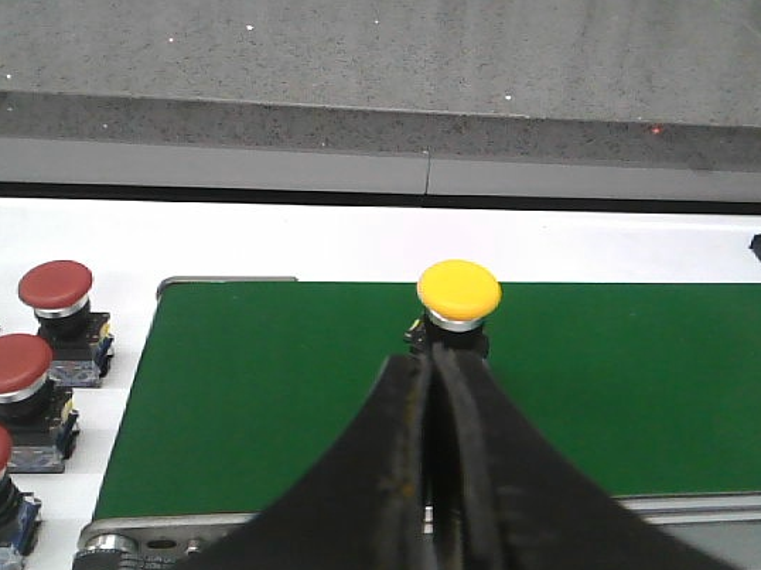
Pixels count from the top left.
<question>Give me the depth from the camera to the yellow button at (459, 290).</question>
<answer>About 31.5 cm from the camera.</answer>
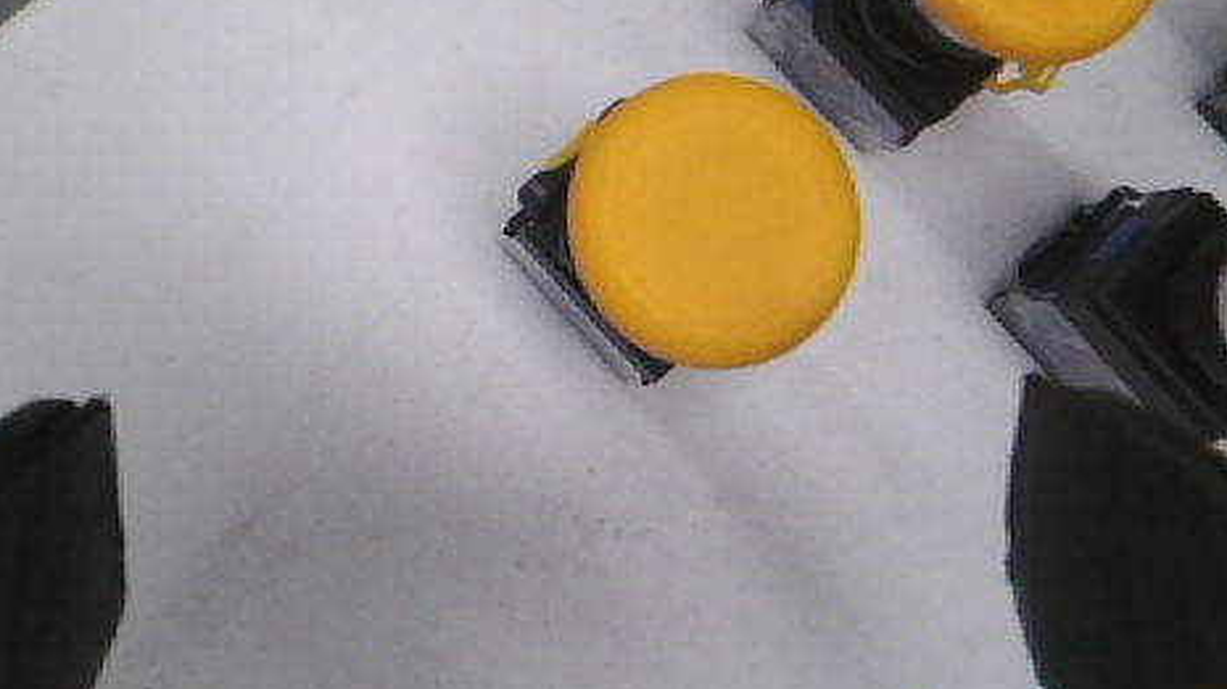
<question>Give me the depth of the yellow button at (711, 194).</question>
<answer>About 16.5 cm from the camera.</answer>
